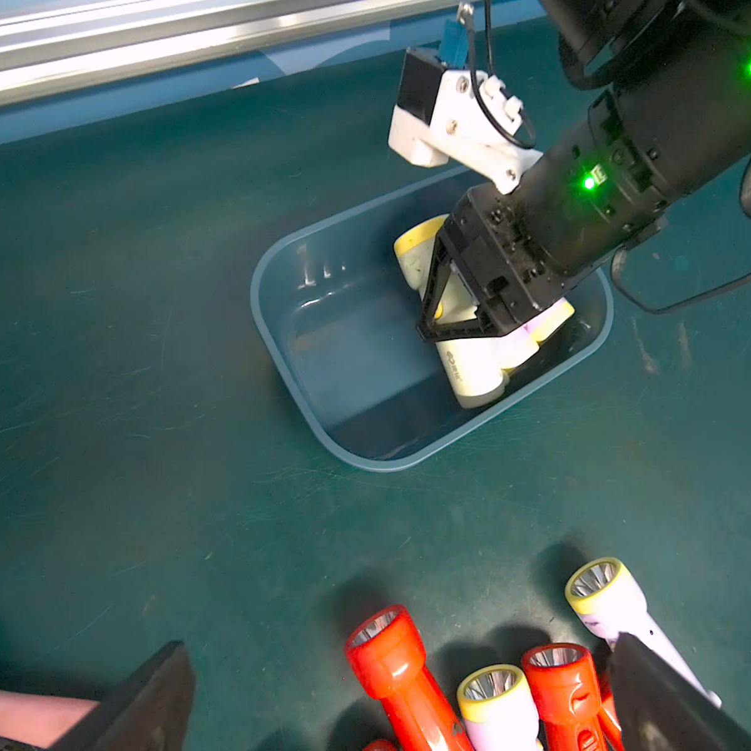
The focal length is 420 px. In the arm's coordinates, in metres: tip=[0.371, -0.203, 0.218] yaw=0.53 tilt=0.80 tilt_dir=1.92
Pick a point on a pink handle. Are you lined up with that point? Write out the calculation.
Pink handle: pixel (12, 715)
Spot straight below the gripper: (343, 575)
Error right in the picture ≈ -0.171 m
Error up in the picture ≈ -0.060 m
Picture right, in the arm's axes = (cos(yaw), sin(yaw)) = (cos(0.53), sin(0.53)) = (0.863, 0.506)
Picture up, in the arm's axes = (-sin(yaw), cos(yaw)) = (-0.506, 0.863)
Move = error right · picture right + error up · picture up = -0.171 · (0.863, 0.506) + (-0.060) · (-0.506, 0.863) = (-0.117, -0.138) m
Goal = tip + move = (0.371, -0.203) + (-0.117, -0.138) = (0.254, -0.341) m
Length of the move = √((-0.117)² + (-0.138)²) = 0.181 m
Lined up (within 0.02 m)? 0.181 ≥ 0.02, so no
